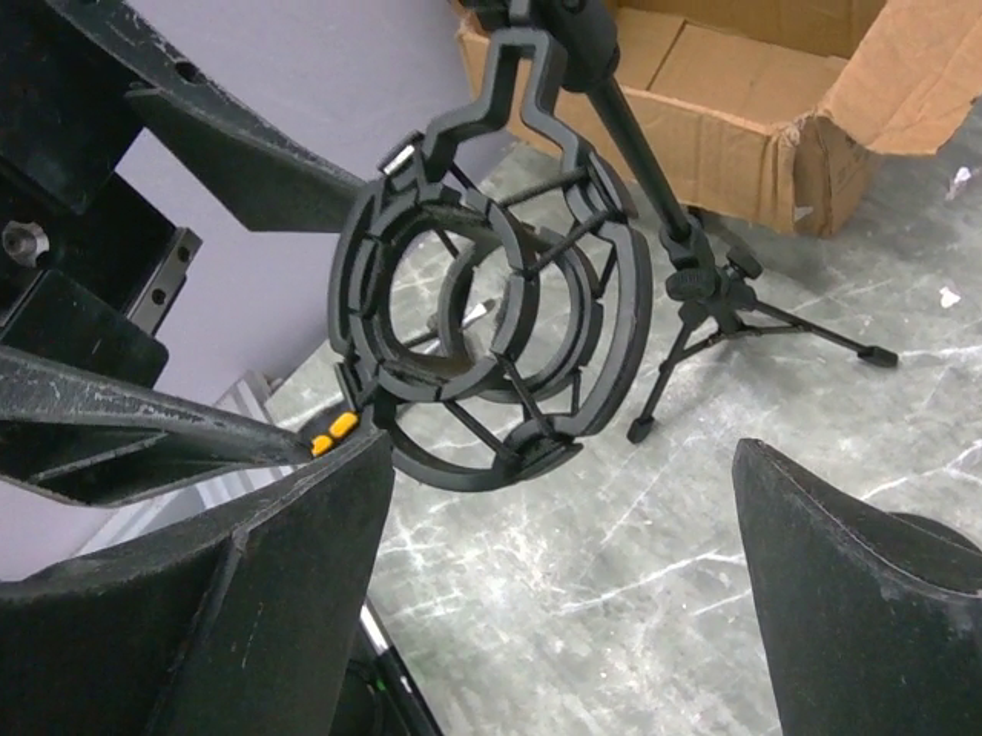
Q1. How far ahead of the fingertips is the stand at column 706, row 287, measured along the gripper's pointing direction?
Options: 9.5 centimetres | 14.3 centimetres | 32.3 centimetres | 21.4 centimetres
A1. 14.3 centimetres

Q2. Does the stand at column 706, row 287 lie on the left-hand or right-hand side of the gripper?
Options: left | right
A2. right

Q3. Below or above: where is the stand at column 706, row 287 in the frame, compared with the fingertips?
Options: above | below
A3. above

